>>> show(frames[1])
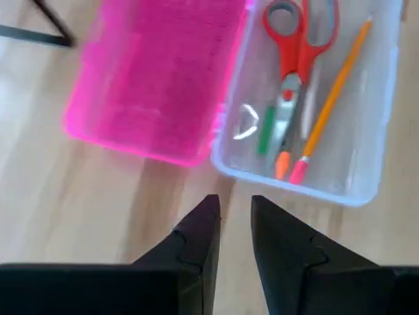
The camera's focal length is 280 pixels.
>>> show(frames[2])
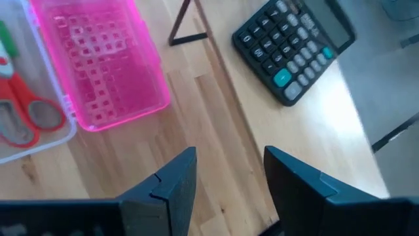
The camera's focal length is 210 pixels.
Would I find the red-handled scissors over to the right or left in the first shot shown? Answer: right
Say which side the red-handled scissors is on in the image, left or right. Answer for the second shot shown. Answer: left
